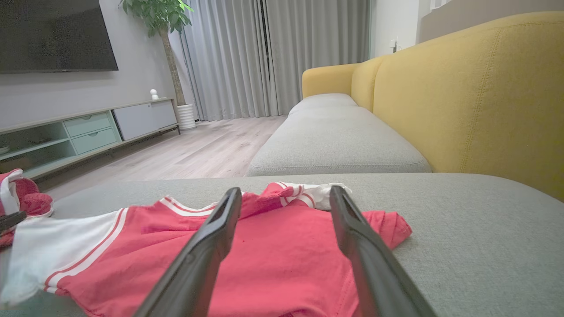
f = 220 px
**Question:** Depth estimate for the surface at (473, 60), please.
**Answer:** approx. 48.4cm

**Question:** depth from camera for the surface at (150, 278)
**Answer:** approx. 20.5cm

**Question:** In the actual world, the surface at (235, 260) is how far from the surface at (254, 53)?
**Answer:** approx. 385.0cm

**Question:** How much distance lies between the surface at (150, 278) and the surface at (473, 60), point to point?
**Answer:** approx. 73.4cm

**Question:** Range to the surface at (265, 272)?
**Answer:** approx. 22.0cm

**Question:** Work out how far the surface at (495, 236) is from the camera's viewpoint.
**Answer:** approx. 25.4cm

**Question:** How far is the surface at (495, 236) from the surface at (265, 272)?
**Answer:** approx. 28.0cm

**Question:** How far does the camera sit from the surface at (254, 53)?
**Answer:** approx. 346.1cm

